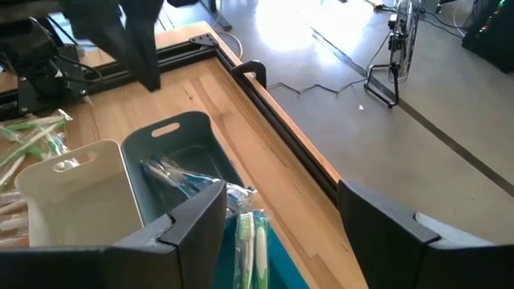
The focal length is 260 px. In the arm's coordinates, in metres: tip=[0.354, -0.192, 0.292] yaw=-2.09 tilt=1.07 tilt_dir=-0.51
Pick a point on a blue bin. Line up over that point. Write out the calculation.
Blue bin: at (286, 268)
Spot straight below the gripper: below the picture
Gap right in the picture ≈ 0.016 m
Gap up in the picture ≈ 0.036 m
Picture right, in the arm's axes = (cos(yaw), sin(yaw)) = (cos(-2.09), sin(-2.09)) = (-0.496, -0.868)
Picture up, in the arm's axes = (-sin(yaw), cos(yaw)) = (0.868, -0.496)
Move = gap right × picture right + gap up × picture up = 0.016 × (-0.496, -0.868) + 0.036 × (0.868, -0.496) = (0.023, -0.032) m
Target = tip + move = (0.354, -0.192) + (0.023, -0.032) = (0.377, -0.224) m
Distance to move = √(0.023² + (-0.032)²) = 0.039 m
Lined up before the move (within 0.02 m)? 0.039 ≥ 0.02, so no
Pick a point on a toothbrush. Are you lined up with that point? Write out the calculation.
Toothbrush: at (246, 225)
Spot straight below the gripper: below the picture
Gap right in the picture ≈ -0.031 m
Gap up in the picture ≈ 0.072 m
Picture right, in the arm's axes = (cos(yaw), sin(yaw)) = (cos(-2.09), sin(-2.09)) = (-0.496, -0.868)
Picture up, in the arm's axes = (-sin(yaw), cos(yaw)) = (0.868, -0.496)
Move = gap right × picture right + gap up × picture up = -0.031 × (-0.496, -0.868) + 0.072 × (0.868, -0.496) = (0.078, -0.009) m
Target = tip + move = (0.354, -0.192) + (0.078, -0.009) = (0.432, -0.201) m
Distance to move = √(0.078² + (-0.009)²) = 0.079 m
Lined up (within 0.02 m)? 0.079 ≥ 0.02, so no
